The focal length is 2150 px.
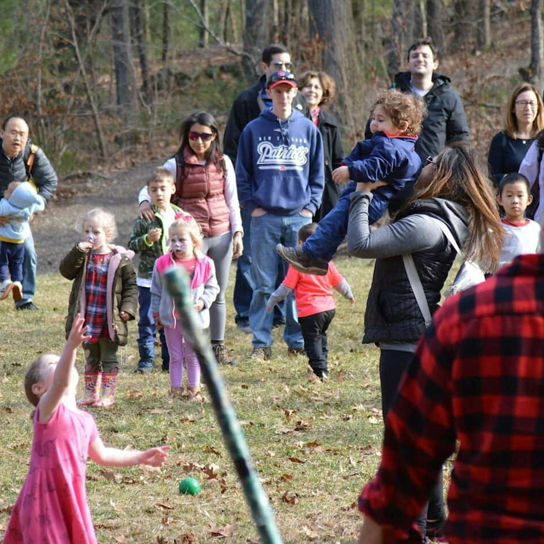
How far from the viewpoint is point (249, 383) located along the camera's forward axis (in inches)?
670

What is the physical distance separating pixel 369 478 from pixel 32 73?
1251 inches

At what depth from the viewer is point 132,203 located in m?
40.3

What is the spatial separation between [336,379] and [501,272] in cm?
1266

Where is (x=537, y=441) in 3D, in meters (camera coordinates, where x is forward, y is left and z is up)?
(4.53, -0.56, -0.36)

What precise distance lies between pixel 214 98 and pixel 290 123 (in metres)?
33.7

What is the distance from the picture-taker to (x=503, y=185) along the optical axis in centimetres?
1416

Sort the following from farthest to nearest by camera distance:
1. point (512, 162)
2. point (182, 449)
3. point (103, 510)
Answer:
1. point (512, 162)
2. point (182, 449)
3. point (103, 510)

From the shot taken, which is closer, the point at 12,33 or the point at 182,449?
the point at 182,449

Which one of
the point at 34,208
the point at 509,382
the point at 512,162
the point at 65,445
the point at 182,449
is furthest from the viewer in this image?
the point at 34,208

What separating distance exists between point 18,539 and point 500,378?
421 cm

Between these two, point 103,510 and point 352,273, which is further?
point 352,273

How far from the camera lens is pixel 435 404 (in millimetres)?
4881

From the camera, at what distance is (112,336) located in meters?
15.6

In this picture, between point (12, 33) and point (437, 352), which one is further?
point (12, 33)

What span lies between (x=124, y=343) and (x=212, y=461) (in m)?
2.46

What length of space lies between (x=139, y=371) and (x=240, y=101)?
3033 millimetres

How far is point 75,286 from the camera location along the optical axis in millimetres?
16026

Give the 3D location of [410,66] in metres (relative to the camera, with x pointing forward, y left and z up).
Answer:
(17.37, -1.12, 1.66)

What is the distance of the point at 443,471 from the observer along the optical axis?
43.5 ft

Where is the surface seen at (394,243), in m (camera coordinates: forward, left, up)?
(9.46, -0.54, 0.13)

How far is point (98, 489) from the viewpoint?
1257 centimetres

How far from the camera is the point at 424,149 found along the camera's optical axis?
56.4 feet
